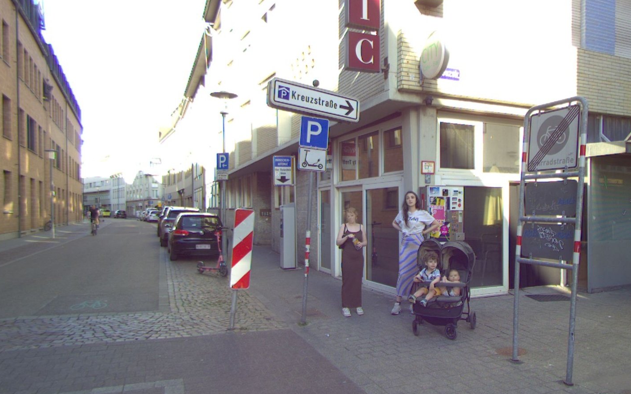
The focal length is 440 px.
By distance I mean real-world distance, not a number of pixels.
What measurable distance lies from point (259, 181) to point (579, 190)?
44.3 ft

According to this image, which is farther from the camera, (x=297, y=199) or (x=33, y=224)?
(x=33, y=224)

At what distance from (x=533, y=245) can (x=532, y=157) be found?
34.0 inches

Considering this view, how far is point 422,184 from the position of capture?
6.59m

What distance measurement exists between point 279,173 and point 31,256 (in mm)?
8564

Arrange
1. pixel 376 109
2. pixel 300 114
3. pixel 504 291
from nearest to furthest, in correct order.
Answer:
pixel 300 114 < pixel 376 109 < pixel 504 291

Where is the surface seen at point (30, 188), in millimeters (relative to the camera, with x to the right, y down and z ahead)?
(-18670, -525, 30785)

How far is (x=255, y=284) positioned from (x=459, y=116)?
17.1 feet

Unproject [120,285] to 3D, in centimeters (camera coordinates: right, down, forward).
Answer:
(-375, 166, 880)

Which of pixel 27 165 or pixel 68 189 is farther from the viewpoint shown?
pixel 68 189

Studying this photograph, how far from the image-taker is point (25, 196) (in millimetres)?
28848

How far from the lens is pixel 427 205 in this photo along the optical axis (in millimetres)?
6552

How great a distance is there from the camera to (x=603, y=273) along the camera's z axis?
7835 mm

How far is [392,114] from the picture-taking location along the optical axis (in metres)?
7.59

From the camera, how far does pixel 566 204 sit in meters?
8.05

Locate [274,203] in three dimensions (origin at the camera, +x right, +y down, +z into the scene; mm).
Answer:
(-1440, 217, 15962)

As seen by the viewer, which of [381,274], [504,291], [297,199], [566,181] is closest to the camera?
[504,291]

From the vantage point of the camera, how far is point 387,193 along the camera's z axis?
26.2ft

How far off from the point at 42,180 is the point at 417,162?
36.8m

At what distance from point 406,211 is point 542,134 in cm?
250

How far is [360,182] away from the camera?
8.62 meters

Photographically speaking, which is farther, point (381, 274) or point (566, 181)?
point (381, 274)

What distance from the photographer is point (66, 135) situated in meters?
49.4
